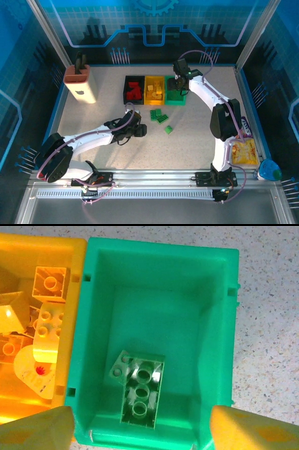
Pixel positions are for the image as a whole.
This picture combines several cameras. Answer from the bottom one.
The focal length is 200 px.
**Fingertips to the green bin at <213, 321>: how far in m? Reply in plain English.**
Straight-line range from the fingertips to the green bin at <213, 321>: 0.108 m.

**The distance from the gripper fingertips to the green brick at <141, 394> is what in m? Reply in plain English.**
The green brick at <141, 394> sits 0.088 m from the gripper's fingertips.

